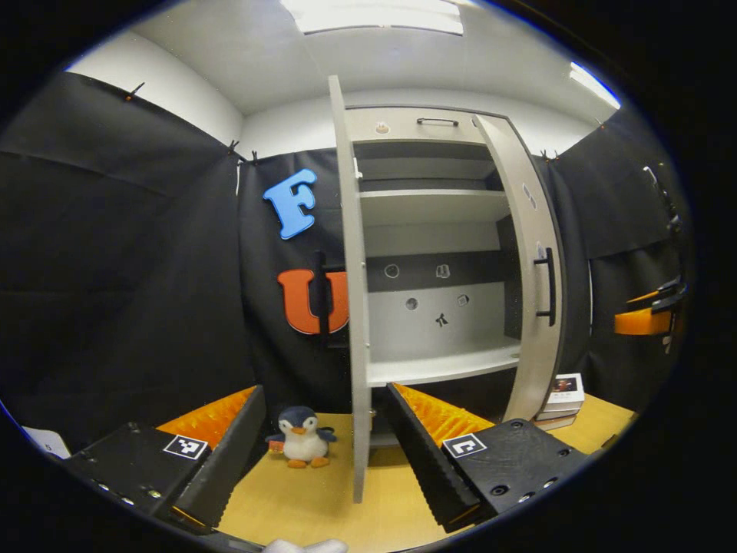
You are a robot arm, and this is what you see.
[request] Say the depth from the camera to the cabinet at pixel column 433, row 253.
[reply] 73.4 centimetres
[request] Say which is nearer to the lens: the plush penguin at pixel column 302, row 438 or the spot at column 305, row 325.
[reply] the plush penguin at pixel column 302, row 438
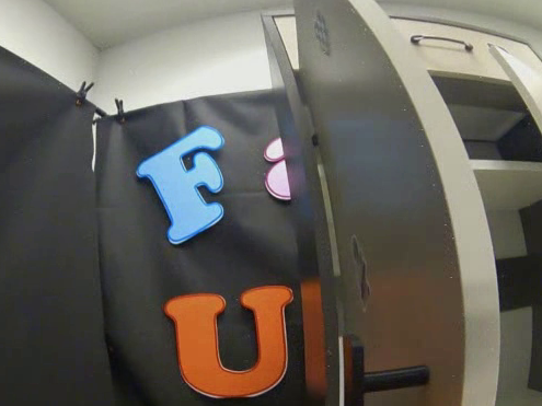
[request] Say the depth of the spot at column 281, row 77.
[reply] 44.1 centimetres
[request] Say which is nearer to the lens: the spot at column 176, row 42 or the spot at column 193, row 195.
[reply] the spot at column 193, row 195
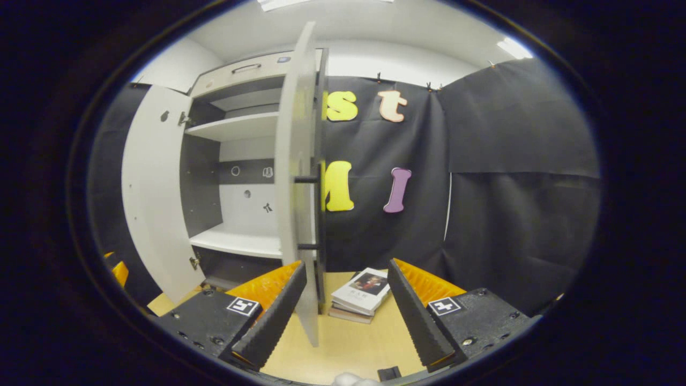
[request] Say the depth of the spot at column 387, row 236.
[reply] 98.1 centimetres
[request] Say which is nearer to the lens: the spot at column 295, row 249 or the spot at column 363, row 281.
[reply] the spot at column 295, row 249
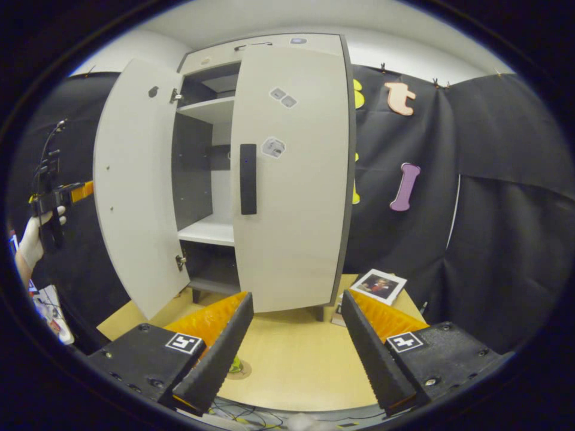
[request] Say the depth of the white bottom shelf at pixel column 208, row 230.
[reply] 56.7 centimetres
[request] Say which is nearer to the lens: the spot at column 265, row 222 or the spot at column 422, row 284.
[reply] the spot at column 265, row 222
